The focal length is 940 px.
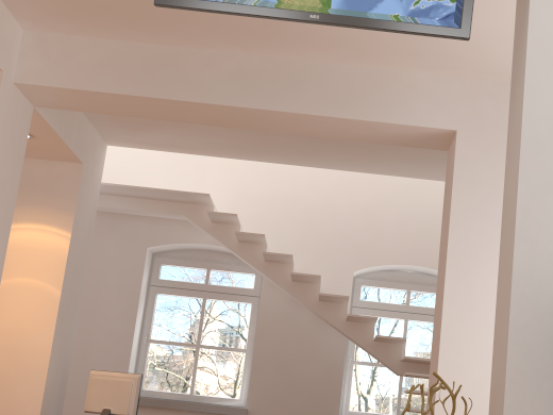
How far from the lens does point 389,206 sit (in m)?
10.5

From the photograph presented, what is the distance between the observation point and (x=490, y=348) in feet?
20.4

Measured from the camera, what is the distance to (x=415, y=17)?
13.5 ft

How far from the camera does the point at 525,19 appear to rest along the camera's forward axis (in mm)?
4233

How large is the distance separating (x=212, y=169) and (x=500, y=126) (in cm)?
474

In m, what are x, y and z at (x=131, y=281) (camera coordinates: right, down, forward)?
(-1.58, 0.81, 10.48)

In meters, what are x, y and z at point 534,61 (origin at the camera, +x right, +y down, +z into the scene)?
(1.14, -0.65, 4.11)

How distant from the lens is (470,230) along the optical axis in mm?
6430

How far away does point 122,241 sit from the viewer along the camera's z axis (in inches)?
417

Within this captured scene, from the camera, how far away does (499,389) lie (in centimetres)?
391

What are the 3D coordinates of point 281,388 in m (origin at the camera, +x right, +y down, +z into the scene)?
(0.05, 1.95, 10.13)

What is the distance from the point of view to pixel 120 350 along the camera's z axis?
10.3 metres

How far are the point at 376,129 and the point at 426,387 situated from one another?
616 cm

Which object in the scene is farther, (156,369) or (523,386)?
(156,369)

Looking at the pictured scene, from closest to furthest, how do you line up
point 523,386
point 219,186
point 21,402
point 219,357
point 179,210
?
point 523,386 < point 21,402 < point 179,210 < point 219,186 < point 219,357

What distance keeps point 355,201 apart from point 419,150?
7.21 ft

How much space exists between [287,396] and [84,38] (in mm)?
4789

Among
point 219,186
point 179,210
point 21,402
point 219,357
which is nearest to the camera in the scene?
point 21,402

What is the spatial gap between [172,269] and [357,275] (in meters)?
3.00

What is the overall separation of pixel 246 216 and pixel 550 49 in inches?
264

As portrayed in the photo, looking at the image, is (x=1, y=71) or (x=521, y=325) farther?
(x=1, y=71)

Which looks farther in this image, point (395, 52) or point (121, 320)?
point (121, 320)

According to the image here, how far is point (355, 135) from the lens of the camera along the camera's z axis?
7010 mm
